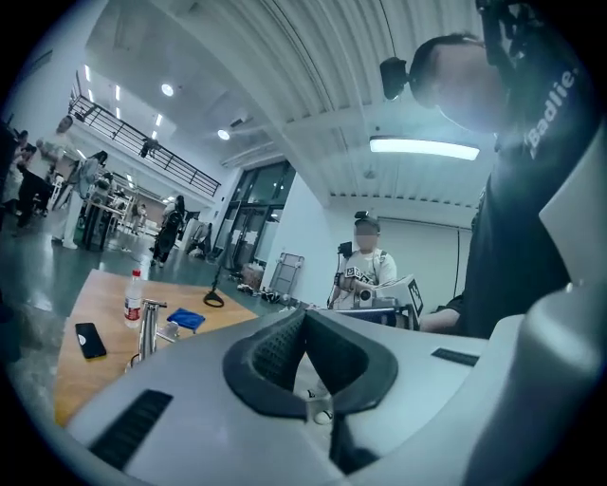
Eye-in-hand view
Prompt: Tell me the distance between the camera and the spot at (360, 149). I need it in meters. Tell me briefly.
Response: Around 1.7 m.

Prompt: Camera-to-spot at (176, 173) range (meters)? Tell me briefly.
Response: Around 3.9 m.

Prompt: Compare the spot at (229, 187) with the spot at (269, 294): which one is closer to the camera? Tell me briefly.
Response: the spot at (269, 294)

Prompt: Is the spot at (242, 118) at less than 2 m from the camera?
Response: No.

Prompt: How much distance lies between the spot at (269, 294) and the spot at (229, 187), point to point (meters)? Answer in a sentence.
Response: They're about 4.6 m apart.

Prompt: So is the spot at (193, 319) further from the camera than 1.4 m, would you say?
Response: No.

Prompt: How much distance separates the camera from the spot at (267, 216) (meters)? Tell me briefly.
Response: Estimated at 4.3 m.

